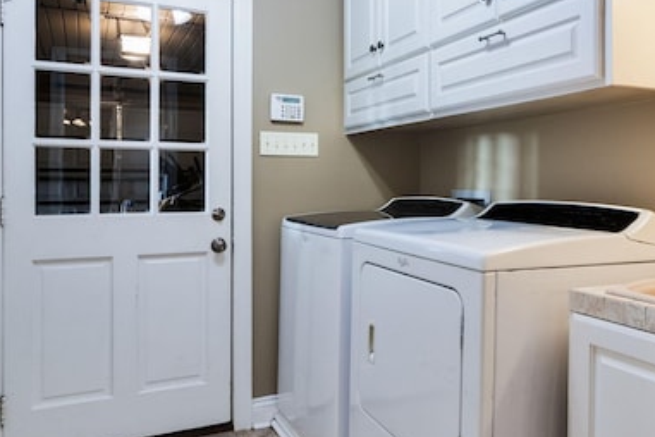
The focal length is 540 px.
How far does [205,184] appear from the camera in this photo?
8.16 ft

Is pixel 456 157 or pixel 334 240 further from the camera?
pixel 456 157

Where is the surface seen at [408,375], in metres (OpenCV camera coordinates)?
(0.23, 0.44, 1.51)

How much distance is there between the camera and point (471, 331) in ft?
4.12

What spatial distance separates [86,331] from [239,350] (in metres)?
0.64

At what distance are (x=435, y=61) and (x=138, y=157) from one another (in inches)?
51.9

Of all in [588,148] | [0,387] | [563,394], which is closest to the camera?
[563,394]

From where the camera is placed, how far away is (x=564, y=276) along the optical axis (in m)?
1.32

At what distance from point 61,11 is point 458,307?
1991 mm

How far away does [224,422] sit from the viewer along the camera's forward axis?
2.54m

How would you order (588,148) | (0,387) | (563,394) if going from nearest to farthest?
(563,394)
(588,148)
(0,387)

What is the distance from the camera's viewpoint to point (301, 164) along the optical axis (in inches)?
104

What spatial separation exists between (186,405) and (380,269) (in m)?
1.32

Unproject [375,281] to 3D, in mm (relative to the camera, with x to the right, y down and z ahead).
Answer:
(153, 194, 1687)

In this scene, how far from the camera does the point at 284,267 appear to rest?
250 cm

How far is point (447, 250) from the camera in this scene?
4.39 feet

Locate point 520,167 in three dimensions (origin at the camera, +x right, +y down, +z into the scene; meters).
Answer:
(0.77, -0.20, 2.13)

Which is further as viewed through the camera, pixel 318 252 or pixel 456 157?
pixel 456 157

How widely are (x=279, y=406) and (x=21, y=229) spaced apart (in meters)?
1.33

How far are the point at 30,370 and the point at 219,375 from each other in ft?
2.45

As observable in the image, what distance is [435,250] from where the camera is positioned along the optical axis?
54.4 inches

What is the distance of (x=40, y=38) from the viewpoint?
2.24 m

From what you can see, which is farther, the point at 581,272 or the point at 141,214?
the point at 141,214
